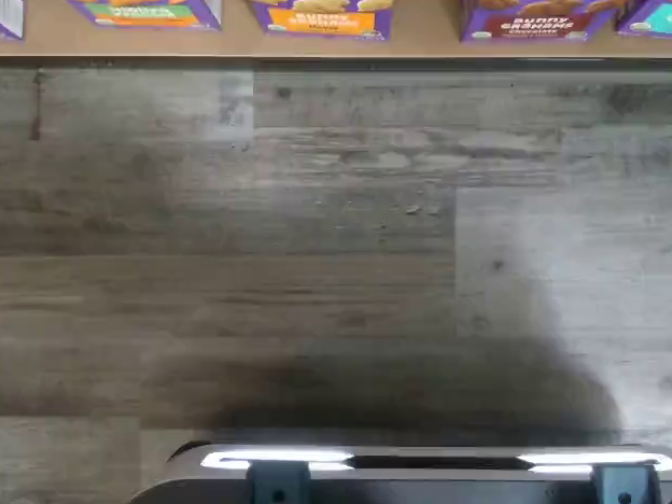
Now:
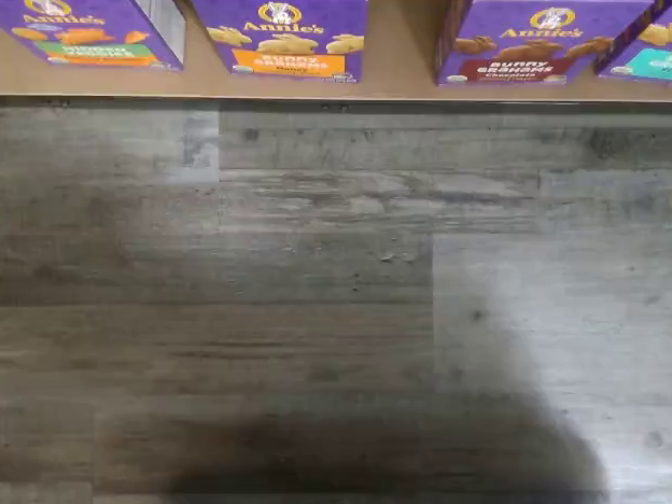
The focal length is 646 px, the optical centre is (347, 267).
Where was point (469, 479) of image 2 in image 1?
[488, 418]
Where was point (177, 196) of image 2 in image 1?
[214, 152]
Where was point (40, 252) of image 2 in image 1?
[88, 205]
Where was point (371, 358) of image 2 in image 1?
[397, 304]
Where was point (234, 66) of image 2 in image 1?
[269, 25]
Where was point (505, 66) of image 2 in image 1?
[528, 22]
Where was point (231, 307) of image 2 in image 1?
[265, 257]
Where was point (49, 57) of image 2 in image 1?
[96, 19]
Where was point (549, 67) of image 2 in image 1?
[570, 23]
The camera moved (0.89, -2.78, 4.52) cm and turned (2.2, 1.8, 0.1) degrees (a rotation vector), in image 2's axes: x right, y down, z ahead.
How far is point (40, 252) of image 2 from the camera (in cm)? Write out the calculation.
Same point in image 1: (88, 205)
Lens distortion: small
Corrected for the turn = (88, 205) rotated by (-2.2, -1.8, -0.1) degrees = (65, 230)
Parallax in x = 65 - 40 = 25 px
Pixels from centre = 65 - 347 = -282 px
Depth = (focal length × move right - pixels from centre × move ahead) / parallax = (646 × 0.89 - (-282) × 4.52) / 25 = (574.94 - (-1274.64)) / 25 = 1849.58 / 25 = 74.0 cm
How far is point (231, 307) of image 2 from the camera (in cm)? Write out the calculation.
Same point in image 1: (265, 257)
Lens distortion: small
Corrected for the turn = (265, 257) rotated by (-2.2, -1.8, -0.1) degrees = (244, 282)
Parallax in y = 282 - 307 = -25 px
Pixels from centre = 282 - 267 = 15 px
Depth = (focal length × move down - pixels from centre × move ahead) / parallax = (646 × (-2.78) - 15 × 4.52) / (-25) = (-1795.88 - 67.8) / (-25) = -1863.68 / (-25) = 74.5 cm
